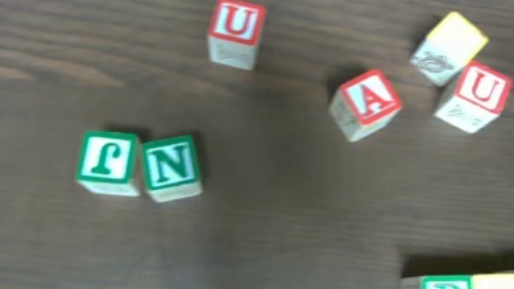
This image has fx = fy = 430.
breadth of the cube at <365, 104> - 4 cm.
sensor-to-cube at <365, 104> distance - 26 cm.
